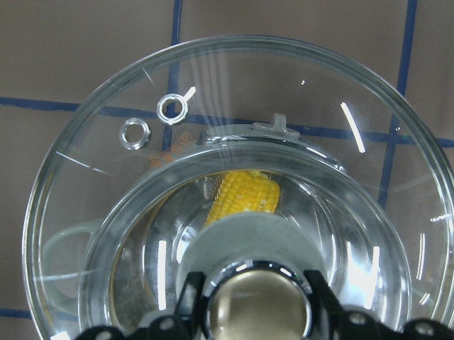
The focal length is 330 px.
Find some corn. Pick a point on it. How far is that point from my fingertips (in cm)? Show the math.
Where the fingertips would meet: at (253, 289), depth ≈ 16.0 cm
Corn: at (246, 190), depth ≈ 26.3 cm
Forward = object depth − fingertip depth = 26.3 − 16.0 = 10.3 cm
Right of the fingertips ≈ 0.3 cm
Down from the fingertips ≈ -4.2 cm
Distance = √(forward² + right² + down²) = √(10.3² + 0.3² + (-4.2)²) = 11.1 cm
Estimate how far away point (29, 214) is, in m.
0.179
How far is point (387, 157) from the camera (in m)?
0.356
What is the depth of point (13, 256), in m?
0.365
